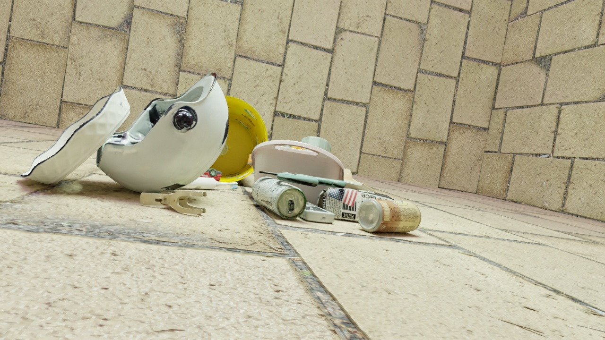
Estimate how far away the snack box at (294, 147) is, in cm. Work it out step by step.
Opposite edges: (247, 163), (304, 147)
Actual size ≈ 13.5 cm
Apparent size = √((304 − 247)² + (163 − 147)²) = 59 px
Focal length ≈ 430 px
Distance from the camera = focal length × actual size ÷ apparent size = 430 × 13.5 ÷ 59 = 98.4 cm
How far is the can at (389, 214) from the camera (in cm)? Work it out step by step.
Opposite edges: (358, 215), (421, 216)
Actual size ≈ 11.5 cm
Apparent size = √((421 − 358)² + (216 − 215)²) = 63 px
Distance from the camera = focal length × actual size ÷ apparent size = 430 × 11.5 ÷ 63 = 78.5 cm
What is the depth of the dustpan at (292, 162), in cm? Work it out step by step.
Opposite edges: (252, 150), (342, 180)
Actual size ≈ 21.7 cm
Apparent size = √((342 − 252)² + (180 − 150)²) = 95 px
Distance from the camera = focal length × actual size ÷ apparent size = 430 × 21.7 ÷ 95 = 98.2 cm
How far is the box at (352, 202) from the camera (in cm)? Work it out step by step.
Opposite edges: (324, 189), (391, 199)
Actual size ≈ 13.4 cm
Apparent size = √((391 − 324)² + (199 − 189)²) = 68 px
Distance from the camera = focal length × actual size ÷ apparent size = 430 × 13.4 ÷ 68 = 84.7 cm
